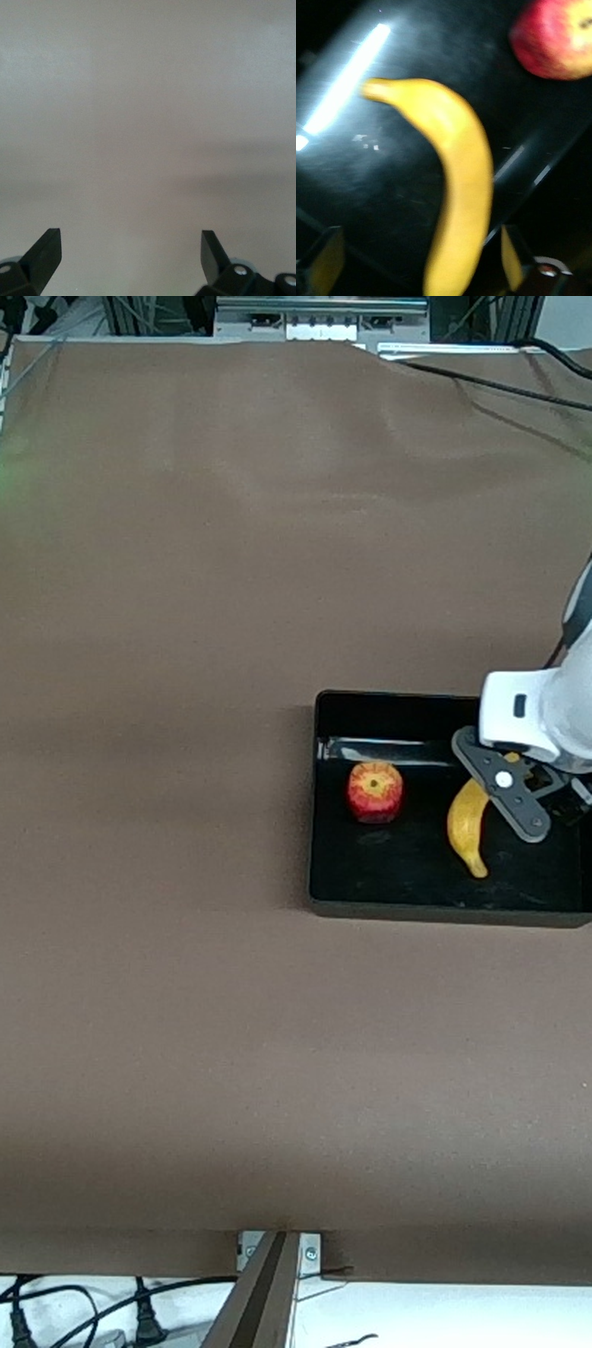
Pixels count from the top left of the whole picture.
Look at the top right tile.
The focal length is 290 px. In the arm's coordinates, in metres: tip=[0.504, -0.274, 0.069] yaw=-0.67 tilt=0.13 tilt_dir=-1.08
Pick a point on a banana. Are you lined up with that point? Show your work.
Banana: at (455, 174)
Where the gripper would land: (419, 187)
Gap right in the image ≈ 0.022 m
Gap up in the image ≈ 0.027 m
Image right, in the arm's axes = (cos(yaw), sin(yaw)) = (cos(-0.67), sin(-0.67)) = (0.784, -0.621)
Image up, in the arm's axes = (-sin(yaw), cos(yaw)) = (0.621, 0.784)
Move = gap right × image right + gap up × image up = 0.022 × (0.784, -0.621) + 0.027 × (0.621, 0.784) = (0.034, 0.008) m
New position = tip + move = (0.504, -0.274) + (0.034, 0.008) = (0.538, -0.266) m
Distance to move = √(0.034² + 0.008²) = 0.035 m
Lined up (within 0.02 m)? 0.035 ≥ 0.02, so no
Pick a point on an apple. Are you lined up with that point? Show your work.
Apple: at (569, 22)
Where the gripper would land: (419, 187)
Gap right in the image ≈ 0.091 m
Gap up in the image ≈ 0.119 m
Image right, in the arm's axes = (cos(yaw), sin(yaw)) = (cos(-0.67), sin(-0.67)) = (0.784, -0.621)
Image up, in the arm's axes = (-sin(yaw), cos(yaw)) = (0.621, 0.784)
Move = gap right × image right + gap up × image up = 0.091 × (0.784, -0.621) + 0.119 × (0.621, 0.784) = (0.145, 0.037) m
New position = tip + move = (0.504, -0.274) + (0.145, 0.037) = (0.649, -0.237) m
Distance to move = √(0.145² + 0.037²) = 0.150 m
Lined up (within 0.02 m)? 0.150 ≥ 0.02, so no
